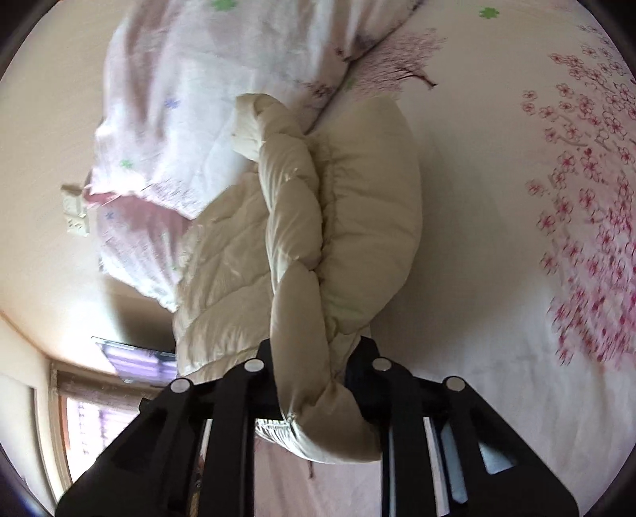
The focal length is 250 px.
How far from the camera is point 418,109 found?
14.1 cm

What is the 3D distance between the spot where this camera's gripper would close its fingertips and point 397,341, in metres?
0.047

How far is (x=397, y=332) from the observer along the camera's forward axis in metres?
0.132

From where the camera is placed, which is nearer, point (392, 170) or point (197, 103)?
point (392, 170)

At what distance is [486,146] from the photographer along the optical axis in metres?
0.098

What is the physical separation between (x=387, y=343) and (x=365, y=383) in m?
0.067

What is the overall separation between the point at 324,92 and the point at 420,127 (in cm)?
19.4

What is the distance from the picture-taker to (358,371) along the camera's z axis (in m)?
0.077

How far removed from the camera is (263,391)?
2.79 inches

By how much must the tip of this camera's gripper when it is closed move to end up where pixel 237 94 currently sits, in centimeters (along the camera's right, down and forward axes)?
(-9.5, -23.7, 10.3)

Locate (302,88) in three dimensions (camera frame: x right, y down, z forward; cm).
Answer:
(-1.6, -22.4, 25.8)

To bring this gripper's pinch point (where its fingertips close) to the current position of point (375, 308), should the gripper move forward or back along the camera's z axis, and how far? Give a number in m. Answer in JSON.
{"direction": "back", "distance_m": 0.038}

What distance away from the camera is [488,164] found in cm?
9.7

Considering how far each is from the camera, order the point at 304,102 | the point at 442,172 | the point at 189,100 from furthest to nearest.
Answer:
the point at 304,102
the point at 189,100
the point at 442,172

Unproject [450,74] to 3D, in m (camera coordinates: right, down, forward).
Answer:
(0.098, -0.135, 0.116)

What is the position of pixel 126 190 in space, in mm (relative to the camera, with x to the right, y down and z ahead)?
(-299, -113, 289)

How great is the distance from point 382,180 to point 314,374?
0.078 meters

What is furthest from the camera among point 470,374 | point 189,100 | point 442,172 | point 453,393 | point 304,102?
point 304,102

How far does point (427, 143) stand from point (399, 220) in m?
0.083

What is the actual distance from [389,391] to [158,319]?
1.266 meters

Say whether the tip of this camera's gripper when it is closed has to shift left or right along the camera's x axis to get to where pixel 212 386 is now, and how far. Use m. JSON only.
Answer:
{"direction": "left", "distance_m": 0.037}

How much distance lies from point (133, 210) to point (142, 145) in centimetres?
31.0

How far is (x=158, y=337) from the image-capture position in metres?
1.027

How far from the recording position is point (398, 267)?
92 mm

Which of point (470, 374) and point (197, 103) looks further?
point (197, 103)

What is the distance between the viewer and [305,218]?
9.2cm

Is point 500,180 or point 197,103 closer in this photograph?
point 500,180
